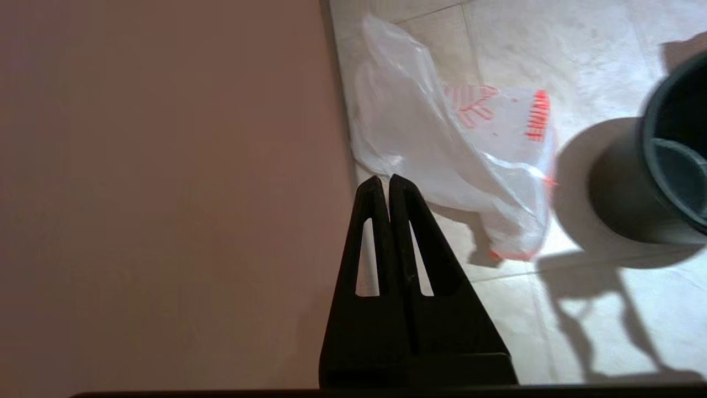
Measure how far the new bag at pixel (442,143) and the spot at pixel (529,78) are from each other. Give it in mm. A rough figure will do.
Somewhere around 319 millimetres.
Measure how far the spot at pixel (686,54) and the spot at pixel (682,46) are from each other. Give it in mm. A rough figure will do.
Somewhere around 19 millimetres.
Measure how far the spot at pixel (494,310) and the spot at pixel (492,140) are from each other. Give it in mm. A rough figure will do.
Somewhere around 314 millimetres.
